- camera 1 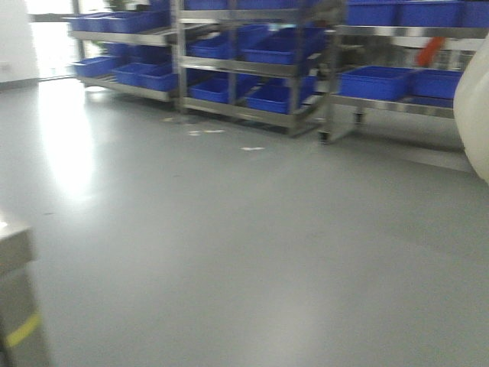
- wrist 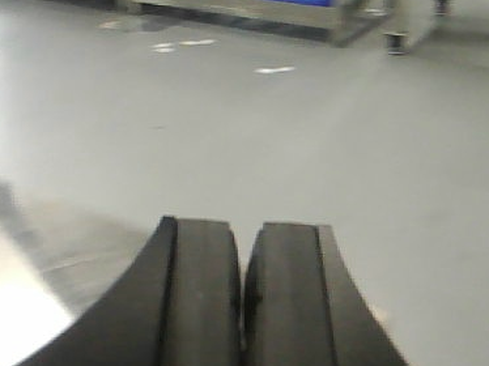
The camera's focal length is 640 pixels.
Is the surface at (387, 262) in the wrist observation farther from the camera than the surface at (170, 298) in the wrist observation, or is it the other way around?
surface at (387, 262) in the wrist observation
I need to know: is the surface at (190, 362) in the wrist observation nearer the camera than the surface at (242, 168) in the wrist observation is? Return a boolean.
true
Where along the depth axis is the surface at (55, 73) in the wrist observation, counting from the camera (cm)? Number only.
277
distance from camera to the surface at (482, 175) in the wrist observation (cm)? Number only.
190
